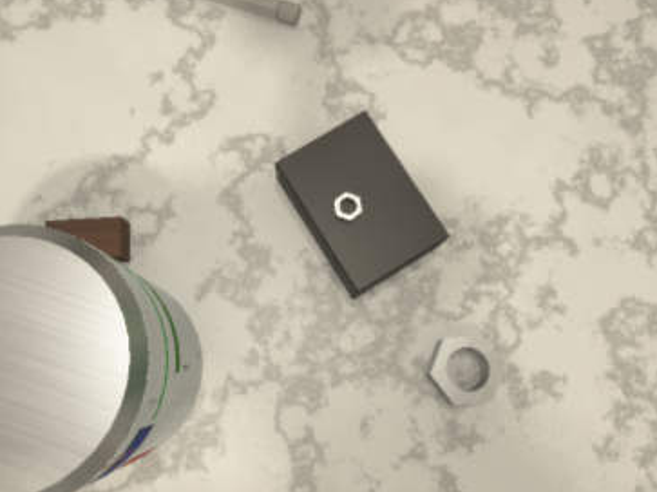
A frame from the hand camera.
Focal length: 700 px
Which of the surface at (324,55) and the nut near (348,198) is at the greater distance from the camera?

The surface at (324,55) lies farther out.

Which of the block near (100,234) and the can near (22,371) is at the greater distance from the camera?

The block lies farther out.

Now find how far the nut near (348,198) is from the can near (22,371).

Just about 13.6 cm.

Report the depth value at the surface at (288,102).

Maybe 30.5 cm.

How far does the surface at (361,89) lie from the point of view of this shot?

About 30.8 cm from the camera.

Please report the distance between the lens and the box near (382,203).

I'd say 27.2 cm.

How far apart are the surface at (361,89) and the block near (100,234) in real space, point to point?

Around 12.8 cm, point to point.

